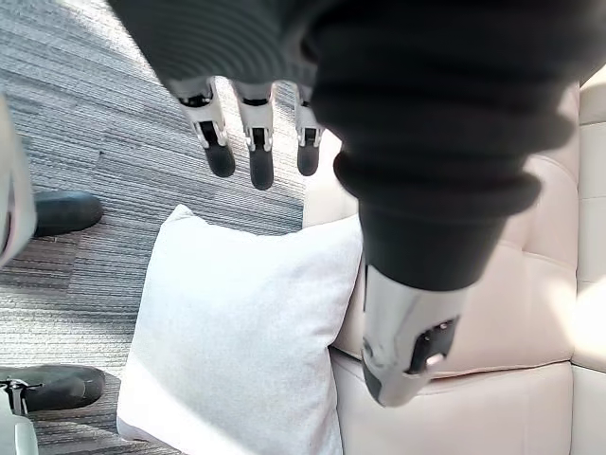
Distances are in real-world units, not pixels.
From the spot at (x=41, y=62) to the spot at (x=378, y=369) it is 0.73 meters.
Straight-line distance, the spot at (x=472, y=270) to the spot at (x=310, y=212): 0.61 meters.
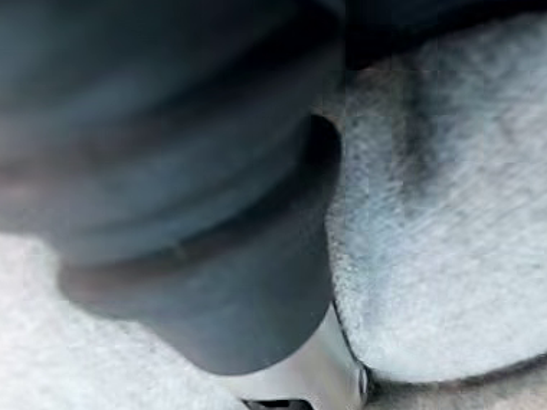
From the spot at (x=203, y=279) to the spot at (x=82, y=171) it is 0.03 meters.
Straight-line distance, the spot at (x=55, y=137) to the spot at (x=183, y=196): 0.02 meters.
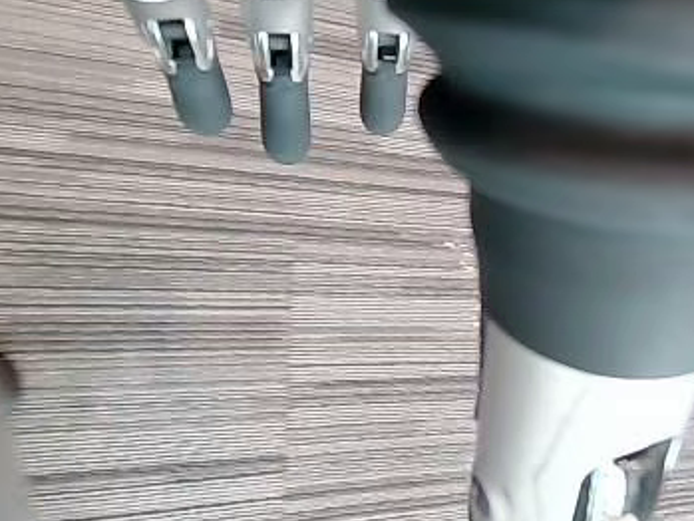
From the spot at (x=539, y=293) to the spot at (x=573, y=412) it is 0.02 meters.
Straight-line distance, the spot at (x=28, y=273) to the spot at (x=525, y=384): 0.52 meters.
